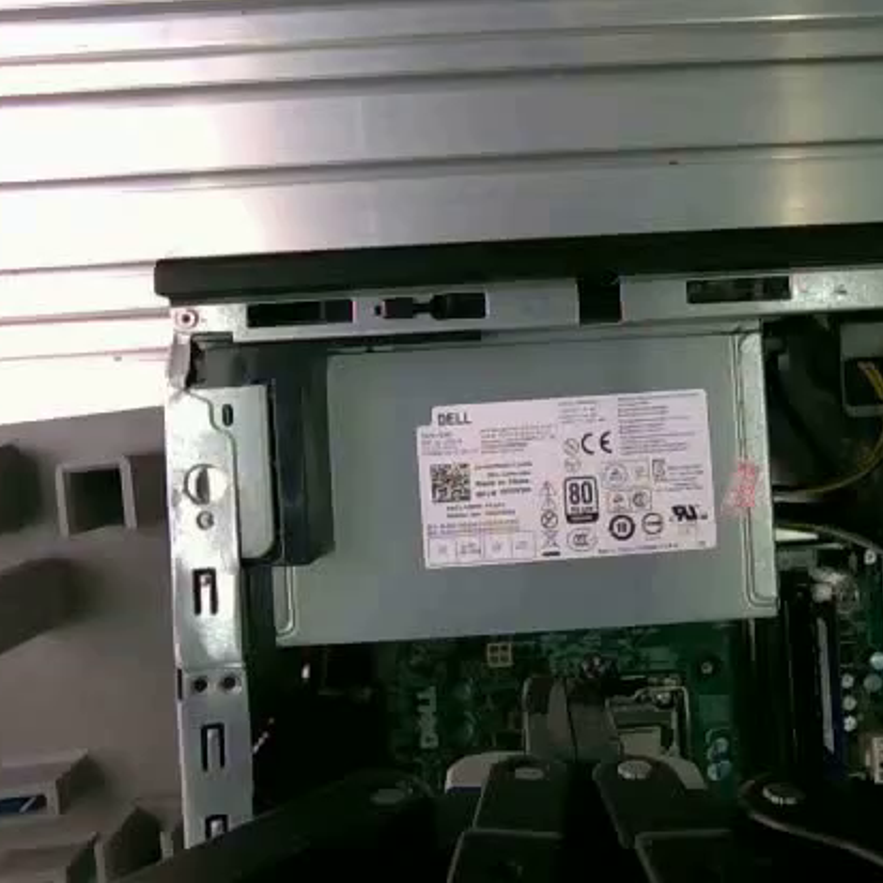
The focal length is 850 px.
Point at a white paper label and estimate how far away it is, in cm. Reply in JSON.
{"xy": [593, 475], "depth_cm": 22.5}
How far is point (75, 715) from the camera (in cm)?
36.6
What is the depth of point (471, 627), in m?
0.224
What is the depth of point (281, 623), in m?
0.221
